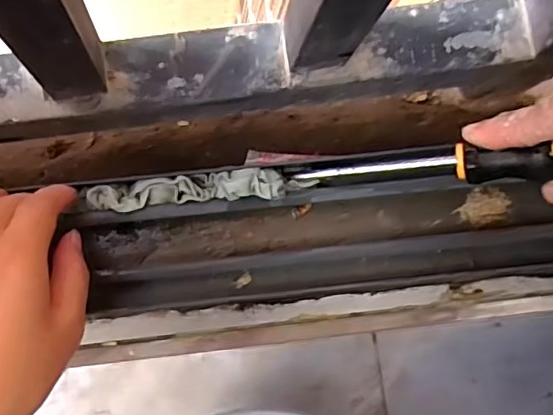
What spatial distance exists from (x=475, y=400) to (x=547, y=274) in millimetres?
170

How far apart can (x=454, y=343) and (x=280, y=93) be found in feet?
1.070

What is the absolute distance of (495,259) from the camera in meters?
0.347

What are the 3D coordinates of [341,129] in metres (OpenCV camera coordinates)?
(0.041, -0.050, 0.367)

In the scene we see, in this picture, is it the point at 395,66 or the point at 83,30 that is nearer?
the point at 83,30

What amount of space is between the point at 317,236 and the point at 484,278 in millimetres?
131

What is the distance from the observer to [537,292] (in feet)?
1.303

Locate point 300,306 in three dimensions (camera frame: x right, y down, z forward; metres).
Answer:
(0.015, 0.065, 0.374)

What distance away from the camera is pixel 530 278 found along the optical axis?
40.0cm

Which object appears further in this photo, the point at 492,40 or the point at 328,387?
the point at 328,387

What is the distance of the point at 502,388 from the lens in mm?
524

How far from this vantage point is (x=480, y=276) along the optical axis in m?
0.393

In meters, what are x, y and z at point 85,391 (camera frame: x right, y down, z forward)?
(-0.164, 0.158, 0.467)

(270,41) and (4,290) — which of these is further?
(270,41)

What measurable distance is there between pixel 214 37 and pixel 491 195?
0.616 ft

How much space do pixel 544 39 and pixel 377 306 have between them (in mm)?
183

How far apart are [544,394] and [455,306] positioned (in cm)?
20.2

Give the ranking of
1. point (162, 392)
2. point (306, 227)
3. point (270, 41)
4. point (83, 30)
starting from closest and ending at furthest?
point (83, 30) < point (270, 41) < point (306, 227) < point (162, 392)

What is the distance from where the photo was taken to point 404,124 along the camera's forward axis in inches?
14.67

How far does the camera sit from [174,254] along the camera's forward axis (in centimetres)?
32.1

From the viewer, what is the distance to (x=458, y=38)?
1.028 feet

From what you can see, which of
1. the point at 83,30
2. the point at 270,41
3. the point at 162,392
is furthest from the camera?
the point at 162,392

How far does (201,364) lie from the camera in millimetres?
485
